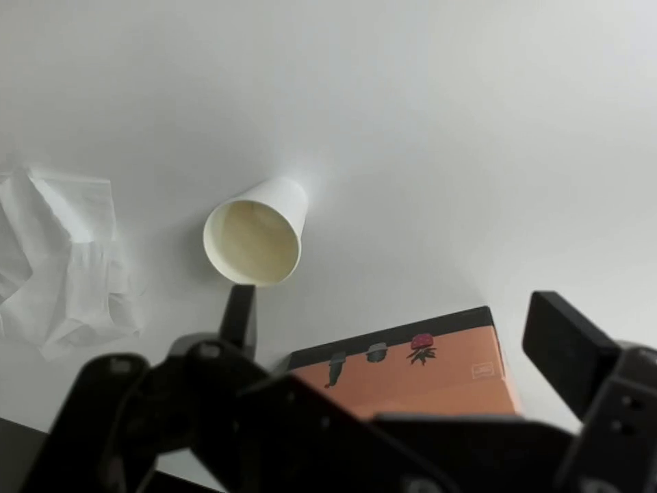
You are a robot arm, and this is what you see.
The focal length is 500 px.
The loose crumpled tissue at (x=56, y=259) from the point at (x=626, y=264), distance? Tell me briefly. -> Just about 0.628m.
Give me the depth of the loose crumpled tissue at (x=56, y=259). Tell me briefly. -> 0.598m.
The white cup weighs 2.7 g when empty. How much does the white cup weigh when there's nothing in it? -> 2.7 g
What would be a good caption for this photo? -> A robot gripper hovers over a pale table with a white cup, an orange box and some crumpled white material.
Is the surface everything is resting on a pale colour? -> Yes, it's whitish-grey.
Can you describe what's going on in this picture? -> A black gripper reaches in from the bottom of the view over a pale surface. A white cup sits near the middle, with crumpled white, tissue-like material to its left. Partly hidden behind the gripper is an orange and black box with small plant-like pictures on it.
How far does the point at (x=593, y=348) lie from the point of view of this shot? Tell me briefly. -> Roughly 0.130m from the viewpoint.
